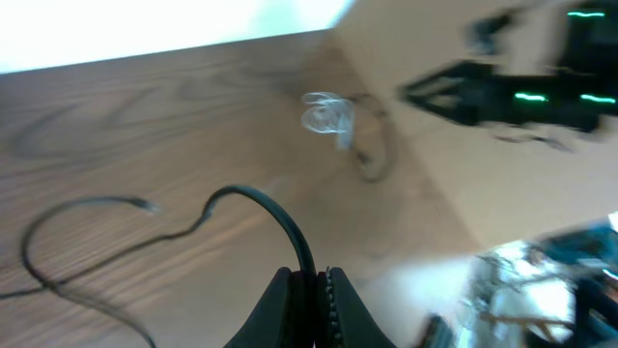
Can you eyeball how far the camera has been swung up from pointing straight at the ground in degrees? 45
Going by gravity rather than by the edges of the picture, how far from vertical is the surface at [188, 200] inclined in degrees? 90
